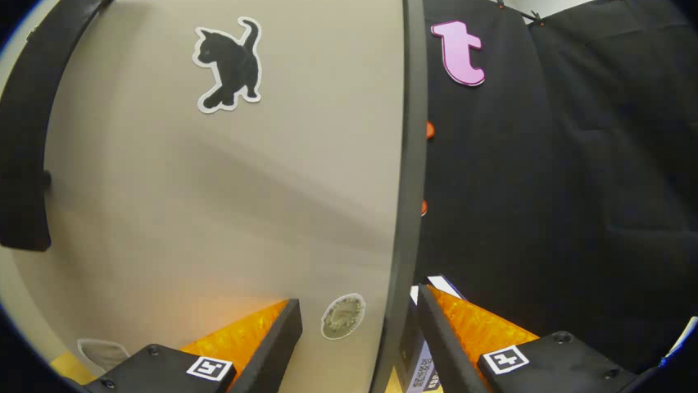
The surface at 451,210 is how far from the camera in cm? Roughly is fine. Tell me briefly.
About 75 cm from the camera.
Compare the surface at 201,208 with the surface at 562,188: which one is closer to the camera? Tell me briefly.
The surface at 201,208 is closer to the camera.
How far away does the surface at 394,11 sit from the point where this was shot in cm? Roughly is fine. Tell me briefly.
It's roughly 18 cm from the lens.
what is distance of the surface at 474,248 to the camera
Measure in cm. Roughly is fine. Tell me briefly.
76 cm.
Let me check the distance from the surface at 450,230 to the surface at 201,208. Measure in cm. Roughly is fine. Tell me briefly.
75 cm or so.
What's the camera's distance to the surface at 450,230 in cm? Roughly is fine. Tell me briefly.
The camera is 76 cm from the surface at 450,230.
